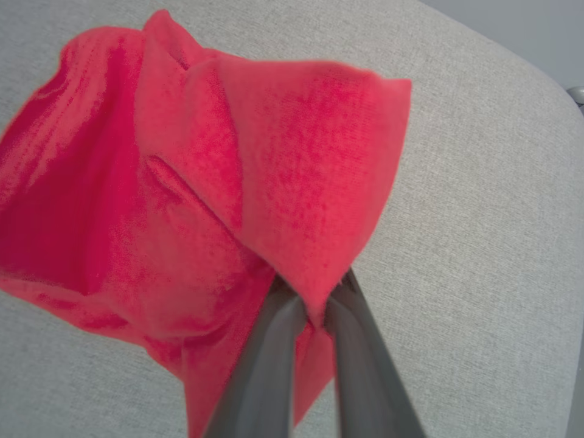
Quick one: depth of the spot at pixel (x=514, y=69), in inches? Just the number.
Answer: 11.4
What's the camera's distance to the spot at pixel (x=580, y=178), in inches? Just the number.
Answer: 10.6
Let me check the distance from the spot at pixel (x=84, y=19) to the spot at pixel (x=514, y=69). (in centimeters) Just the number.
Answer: 38.2
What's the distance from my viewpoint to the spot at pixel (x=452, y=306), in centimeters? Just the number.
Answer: 21.1
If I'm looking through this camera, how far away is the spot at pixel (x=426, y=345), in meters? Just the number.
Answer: 0.203
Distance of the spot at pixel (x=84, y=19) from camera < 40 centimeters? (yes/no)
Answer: Yes
